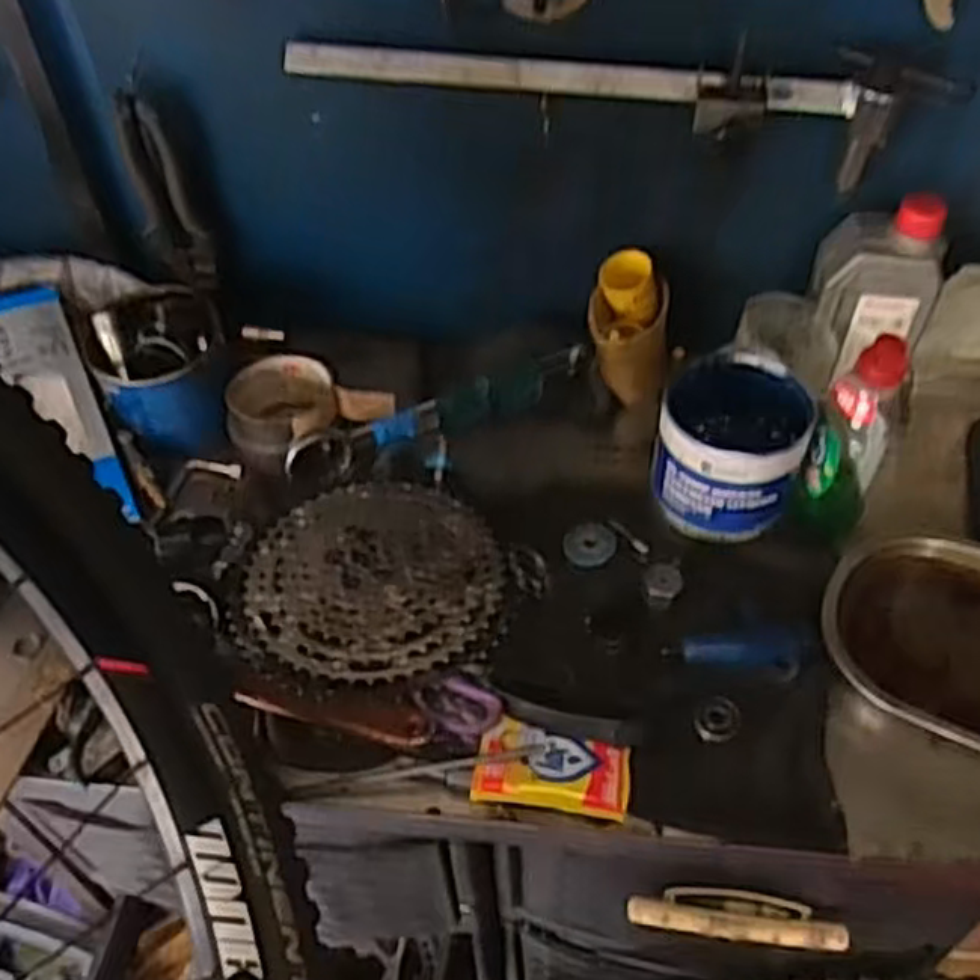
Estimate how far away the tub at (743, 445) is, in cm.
73.6
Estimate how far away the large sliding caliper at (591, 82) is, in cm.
68.4
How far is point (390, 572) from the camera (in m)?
0.684
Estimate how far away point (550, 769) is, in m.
0.611
